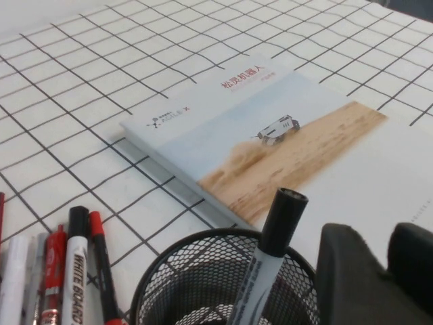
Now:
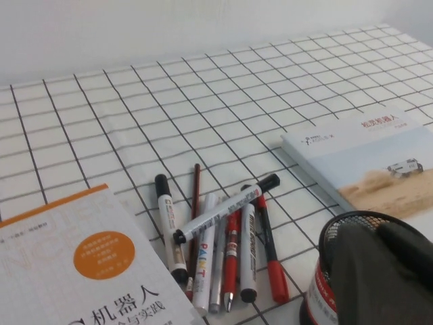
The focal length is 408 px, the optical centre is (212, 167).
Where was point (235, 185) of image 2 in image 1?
[60, 210]
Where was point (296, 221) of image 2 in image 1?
[149, 241]
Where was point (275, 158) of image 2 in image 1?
[118, 154]
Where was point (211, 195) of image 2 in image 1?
[16, 239]
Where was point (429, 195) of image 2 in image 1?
[311, 158]
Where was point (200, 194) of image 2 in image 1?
[3, 240]
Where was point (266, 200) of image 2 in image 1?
[104, 221]
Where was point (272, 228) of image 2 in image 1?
[112, 264]
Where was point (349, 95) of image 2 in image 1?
[207, 51]
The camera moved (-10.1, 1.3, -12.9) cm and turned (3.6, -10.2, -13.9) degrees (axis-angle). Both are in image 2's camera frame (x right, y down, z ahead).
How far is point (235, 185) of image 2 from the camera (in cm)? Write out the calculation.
In image 1: (60, 210)
Lens distortion: small
With the camera's turn undone = (60, 210) rotated by (-3.6, 10.2, 13.9) degrees = (129, 205)
Parallax in x = 129 - 235 = -106 px
Pixels from centre = 129 - 212 = -83 px
Depth = (focal length · move right - pixels from centre · move ahead) / parallax = (408 · (-10.1) - (-83) · (-12.9)) / (-106) = (-4120.8 - 1070.7) / (-106) = -5191.5 / (-106) = 49.0 cm
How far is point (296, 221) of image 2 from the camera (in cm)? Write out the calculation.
In image 1: (149, 241)
Lens distortion: small
With the camera's turn undone = (149, 241) rotated by (-3.6, 10.2, 13.9) degrees = (202, 258)
Parallax in x = 202 - 296 = -94 px
Pixels from centre = 202 - 212 = -10 px
Depth = (focal length · move right - pixels from centre · move ahead) / parallax = (408 · (-10.1) - (-10) · (-12.9)) / (-94) = (-4120.8 - 129) / (-94) = -4249.8 / (-94) = 45.2 cm
